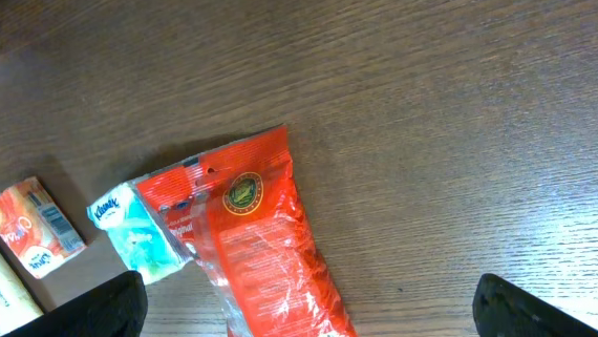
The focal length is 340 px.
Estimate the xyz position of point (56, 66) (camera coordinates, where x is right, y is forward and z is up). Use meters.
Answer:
(-0.187, 0.264, 0.078)

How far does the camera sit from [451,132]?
19.1 cm

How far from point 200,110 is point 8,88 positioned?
182mm

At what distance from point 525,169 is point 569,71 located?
54mm

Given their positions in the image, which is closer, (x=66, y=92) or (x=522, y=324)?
(x=522, y=324)

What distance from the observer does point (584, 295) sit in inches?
7.62

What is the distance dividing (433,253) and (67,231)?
0.968 ft

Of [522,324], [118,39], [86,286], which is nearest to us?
[522,324]

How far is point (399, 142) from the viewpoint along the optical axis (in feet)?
0.661

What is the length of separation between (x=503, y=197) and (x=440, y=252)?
0.165ft

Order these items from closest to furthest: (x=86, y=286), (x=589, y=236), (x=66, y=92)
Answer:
(x=589, y=236) → (x=66, y=92) → (x=86, y=286)

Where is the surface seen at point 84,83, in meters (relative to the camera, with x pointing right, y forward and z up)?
(-0.163, 0.261, 0.065)

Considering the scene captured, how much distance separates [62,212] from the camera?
0.308 m

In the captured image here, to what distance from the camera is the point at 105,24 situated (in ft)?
0.789

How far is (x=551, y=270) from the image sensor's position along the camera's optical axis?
19.5cm

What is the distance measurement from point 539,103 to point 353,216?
0.404 feet

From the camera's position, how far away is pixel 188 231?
226 millimetres

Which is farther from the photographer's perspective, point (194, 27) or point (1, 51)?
point (1, 51)

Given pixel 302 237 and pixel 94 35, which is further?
pixel 94 35

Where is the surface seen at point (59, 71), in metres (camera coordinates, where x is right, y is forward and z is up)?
(-0.185, 0.265, 0.075)

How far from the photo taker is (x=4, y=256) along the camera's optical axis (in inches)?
13.91

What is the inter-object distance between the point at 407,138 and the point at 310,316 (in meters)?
0.126

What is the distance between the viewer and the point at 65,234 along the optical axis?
29.2 cm
